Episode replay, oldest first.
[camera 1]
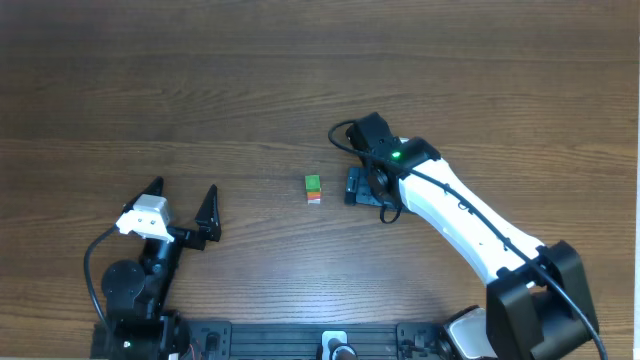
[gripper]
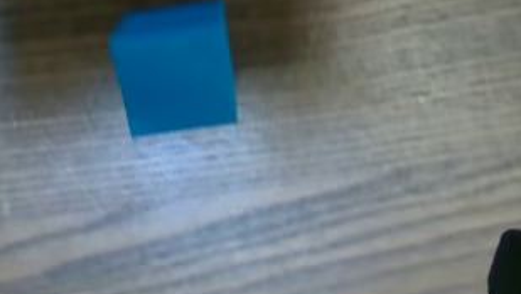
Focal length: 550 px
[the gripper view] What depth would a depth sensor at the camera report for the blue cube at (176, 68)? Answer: 12.5 centimetres.
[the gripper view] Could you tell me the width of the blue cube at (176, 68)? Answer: 2.6 centimetres.
